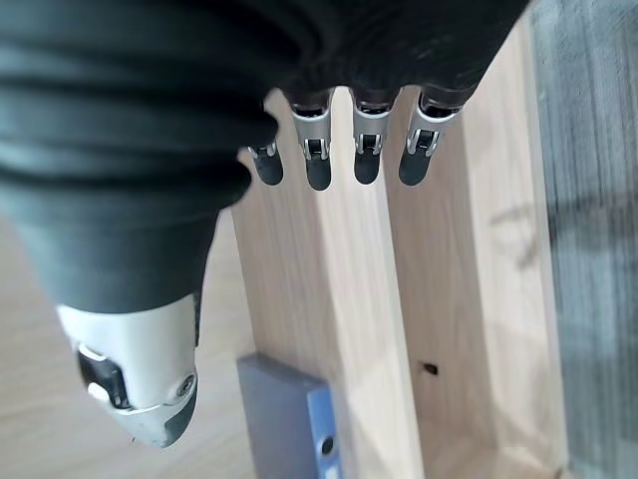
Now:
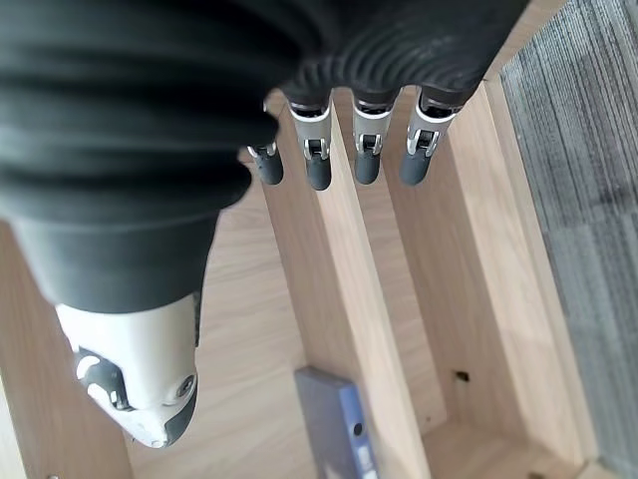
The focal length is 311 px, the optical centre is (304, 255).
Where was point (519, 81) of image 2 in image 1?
[554, 28]
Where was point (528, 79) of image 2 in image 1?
[564, 27]
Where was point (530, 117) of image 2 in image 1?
[558, 73]
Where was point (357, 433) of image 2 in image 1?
[326, 451]
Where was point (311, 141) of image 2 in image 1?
on the gripper
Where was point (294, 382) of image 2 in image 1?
[237, 373]
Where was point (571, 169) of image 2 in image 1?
[598, 142]
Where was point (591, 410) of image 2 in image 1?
[568, 413]
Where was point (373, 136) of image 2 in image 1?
on the gripper
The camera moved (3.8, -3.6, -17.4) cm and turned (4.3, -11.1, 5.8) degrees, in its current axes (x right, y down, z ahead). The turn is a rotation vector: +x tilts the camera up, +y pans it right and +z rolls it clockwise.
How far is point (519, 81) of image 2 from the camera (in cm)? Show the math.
In image 1: (554, 28)
Lens distortion: small
Corrected for the turn = (554, 28) rotated by (-4.3, 11.1, -5.8) degrees = (623, -6)
Disparity in x = 623 - 519 = 104 px
Pixels from centre = 623 - 304 = 319 px
Depth = (focal length × move right - pixels from centre × move ahead) / disparity = (311 × 3.8 - 319 × (-17.4)) / 104 = (1181.8 - (-5550.6)) / 104 = 6732.4 / 104 = 64.7 cm
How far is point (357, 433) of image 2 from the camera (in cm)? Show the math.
In image 1: (326, 451)
Lens distortion: small
Corrected for the turn = (326, 451) rotated by (-4.3, 11.1, -5.8) degrees = (414, 488)
Disparity in x = 414 - 357 = 57 px
Pixels from centre = 414 - 304 = 110 px
Depth = (focal length × move right - pixels from centre × move ahead) / disparity = (311 × 3.8 - 110 × (-17.4)) / 57 = (1181.8 - (-1914)) / 57 = 3095.8 / 57 = 54.3 cm
